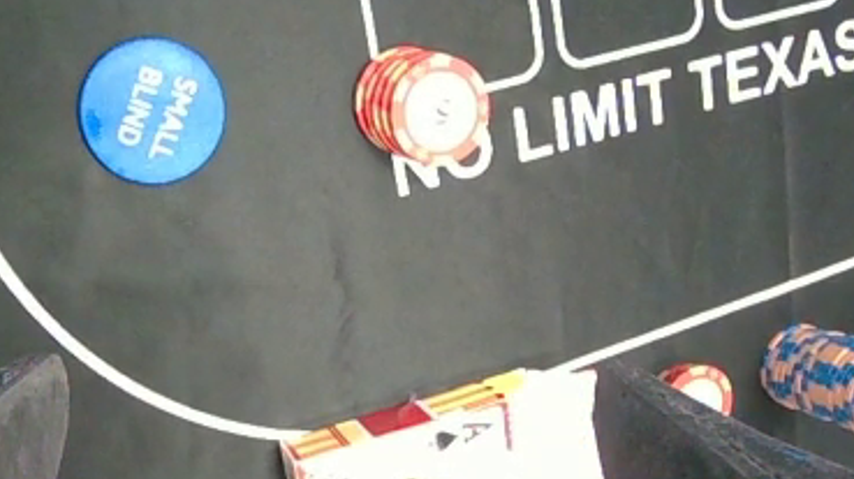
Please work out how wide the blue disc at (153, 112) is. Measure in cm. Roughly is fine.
approx. 5 centimeters
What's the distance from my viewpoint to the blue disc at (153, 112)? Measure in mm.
approx. 308 millimeters
